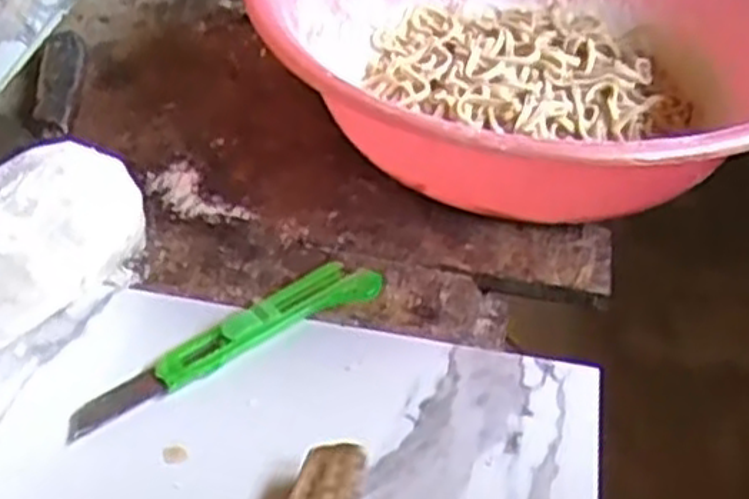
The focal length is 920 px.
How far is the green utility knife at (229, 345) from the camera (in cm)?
52.4
